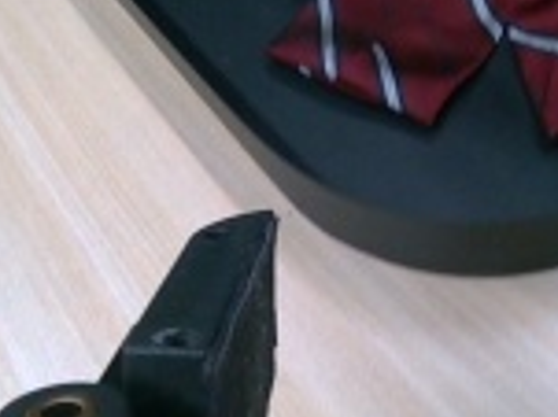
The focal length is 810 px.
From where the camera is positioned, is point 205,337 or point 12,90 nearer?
point 205,337

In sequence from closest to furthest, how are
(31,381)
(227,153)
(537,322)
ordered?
1. (537,322)
2. (31,381)
3. (227,153)

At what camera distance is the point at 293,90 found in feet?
0.837

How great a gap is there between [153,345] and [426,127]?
17.5 cm

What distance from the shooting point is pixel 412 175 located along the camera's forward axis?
228 mm

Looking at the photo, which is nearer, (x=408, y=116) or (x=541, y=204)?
(x=541, y=204)

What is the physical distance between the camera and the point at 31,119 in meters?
0.279

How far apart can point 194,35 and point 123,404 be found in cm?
22.3

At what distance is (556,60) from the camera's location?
0.229m

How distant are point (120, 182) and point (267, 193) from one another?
4.8 centimetres

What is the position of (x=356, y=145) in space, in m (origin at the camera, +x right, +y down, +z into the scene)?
(0.024, -0.019, 0.239)

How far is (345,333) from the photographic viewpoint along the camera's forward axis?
211mm

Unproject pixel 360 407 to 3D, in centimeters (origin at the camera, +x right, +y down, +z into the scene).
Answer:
(2.1, 5.0, 19.9)

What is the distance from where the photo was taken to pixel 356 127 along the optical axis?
0.793 feet

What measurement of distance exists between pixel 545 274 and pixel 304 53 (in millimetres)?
103

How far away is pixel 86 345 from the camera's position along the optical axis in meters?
0.228

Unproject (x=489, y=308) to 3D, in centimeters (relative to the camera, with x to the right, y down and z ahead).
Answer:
(5.5, 2.6, 20.5)

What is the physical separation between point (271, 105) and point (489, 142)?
70 mm

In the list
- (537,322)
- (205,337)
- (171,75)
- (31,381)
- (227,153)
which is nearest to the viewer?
(205,337)

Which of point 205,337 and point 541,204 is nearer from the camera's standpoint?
point 205,337

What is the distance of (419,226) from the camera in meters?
0.194

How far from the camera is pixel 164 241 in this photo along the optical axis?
239 mm
